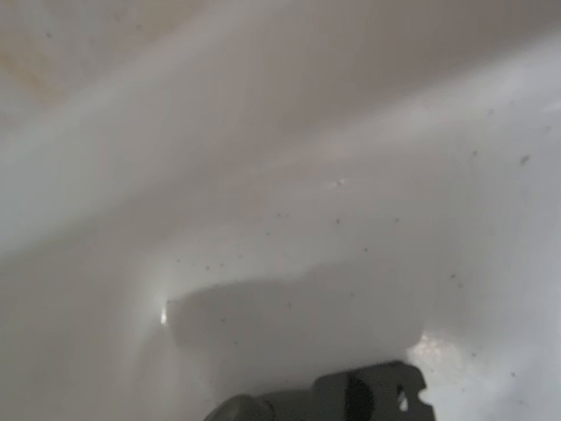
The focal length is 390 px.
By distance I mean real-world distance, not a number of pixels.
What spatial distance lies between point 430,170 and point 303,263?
3.4 centimetres

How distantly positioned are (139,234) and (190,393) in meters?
0.046

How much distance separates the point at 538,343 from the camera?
7.8cm

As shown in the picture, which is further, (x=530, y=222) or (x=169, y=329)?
(x=169, y=329)

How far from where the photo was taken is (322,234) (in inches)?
3.39

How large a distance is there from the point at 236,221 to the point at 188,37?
36 mm

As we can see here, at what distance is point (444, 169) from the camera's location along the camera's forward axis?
75mm

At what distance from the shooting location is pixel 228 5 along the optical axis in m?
0.079

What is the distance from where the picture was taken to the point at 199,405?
111mm

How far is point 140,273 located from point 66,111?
0.129ft

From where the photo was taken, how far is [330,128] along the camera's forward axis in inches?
3.12

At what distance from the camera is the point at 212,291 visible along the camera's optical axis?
0.327 ft

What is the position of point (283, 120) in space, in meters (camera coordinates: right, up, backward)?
(0.001, 0.016, -0.082)

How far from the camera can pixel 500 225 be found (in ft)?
0.242

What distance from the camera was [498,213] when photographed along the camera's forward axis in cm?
7.3

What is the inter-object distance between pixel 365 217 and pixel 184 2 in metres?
0.052

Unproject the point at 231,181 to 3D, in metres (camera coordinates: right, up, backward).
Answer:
(-0.010, 0.005, -0.089)

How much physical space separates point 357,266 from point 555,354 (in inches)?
1.87

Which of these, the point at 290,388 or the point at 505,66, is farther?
the point at 290,388

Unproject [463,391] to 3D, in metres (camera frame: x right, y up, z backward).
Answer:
(0.045, -0.042, -0.087)
